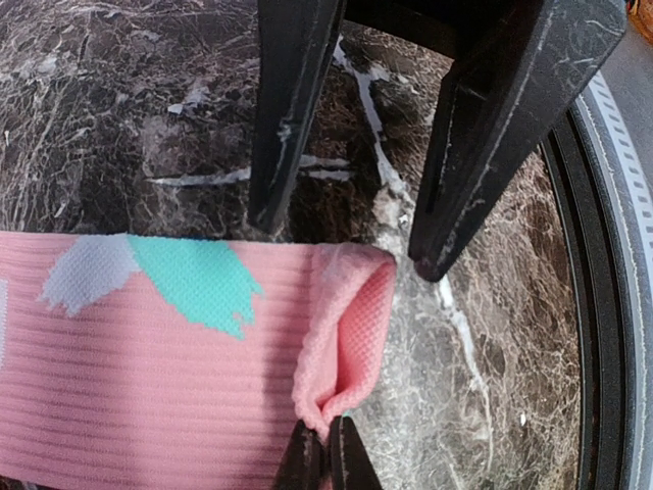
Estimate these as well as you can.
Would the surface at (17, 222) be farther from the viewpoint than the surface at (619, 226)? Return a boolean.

False

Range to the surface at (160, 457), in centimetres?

8.3 cm

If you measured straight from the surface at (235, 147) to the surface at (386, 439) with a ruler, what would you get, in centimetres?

11.4 cm

